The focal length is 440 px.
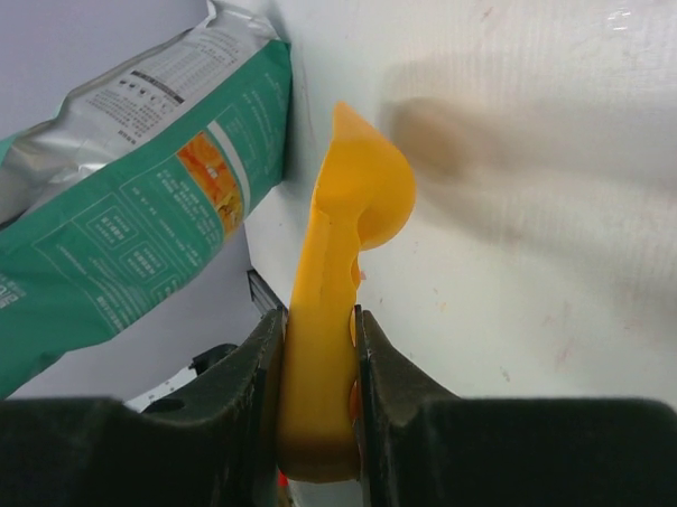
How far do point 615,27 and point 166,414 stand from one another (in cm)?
18.2

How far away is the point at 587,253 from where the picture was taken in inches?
7.15

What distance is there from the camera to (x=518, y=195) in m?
0.210

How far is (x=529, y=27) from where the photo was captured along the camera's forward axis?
0.183 meters

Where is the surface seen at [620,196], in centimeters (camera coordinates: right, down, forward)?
(10.6, -2.2, 16.4)

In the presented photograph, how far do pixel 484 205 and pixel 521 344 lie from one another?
0.249 ft

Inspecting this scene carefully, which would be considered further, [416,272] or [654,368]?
[416,272]

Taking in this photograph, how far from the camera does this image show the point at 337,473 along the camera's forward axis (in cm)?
10.8

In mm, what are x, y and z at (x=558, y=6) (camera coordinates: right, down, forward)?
(85, -96, 169)

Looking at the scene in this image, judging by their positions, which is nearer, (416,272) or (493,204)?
(493,204)

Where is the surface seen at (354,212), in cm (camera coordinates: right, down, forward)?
(0.7, -1.8, 18.9)

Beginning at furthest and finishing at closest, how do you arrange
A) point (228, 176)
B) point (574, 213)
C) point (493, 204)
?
point (228, 176) > point (493, 204) > point (574, 213)

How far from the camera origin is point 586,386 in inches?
7.77

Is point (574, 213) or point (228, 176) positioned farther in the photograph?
point (228, 176)

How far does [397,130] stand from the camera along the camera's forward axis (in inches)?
11.48

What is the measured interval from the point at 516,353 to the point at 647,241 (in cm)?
9.8

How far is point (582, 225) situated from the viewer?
0.182 metres

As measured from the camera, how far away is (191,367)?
626 millimetres

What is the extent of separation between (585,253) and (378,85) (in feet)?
0.593

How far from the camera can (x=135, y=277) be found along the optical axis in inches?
14.36

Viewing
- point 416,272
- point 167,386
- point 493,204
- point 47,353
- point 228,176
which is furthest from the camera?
point 167,386

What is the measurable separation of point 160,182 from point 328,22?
0.184 metres

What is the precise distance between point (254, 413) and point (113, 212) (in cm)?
31.3
